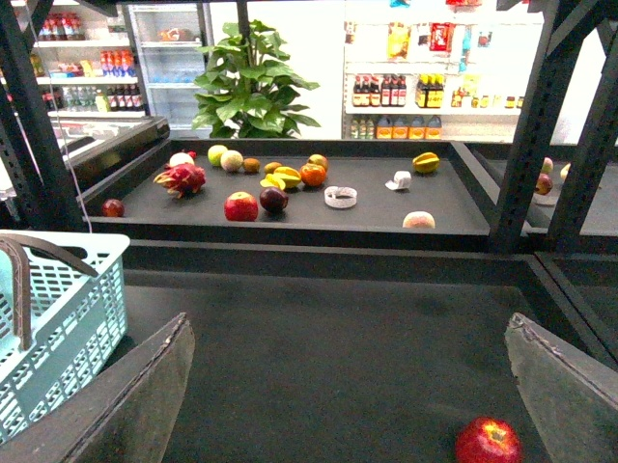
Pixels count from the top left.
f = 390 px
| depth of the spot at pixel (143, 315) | 29 inches. |
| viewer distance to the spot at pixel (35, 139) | 32 inches. |
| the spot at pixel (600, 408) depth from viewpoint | 3 inches. |
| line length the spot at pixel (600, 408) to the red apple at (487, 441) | 18 inches. |
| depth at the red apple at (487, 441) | 18 inches. |
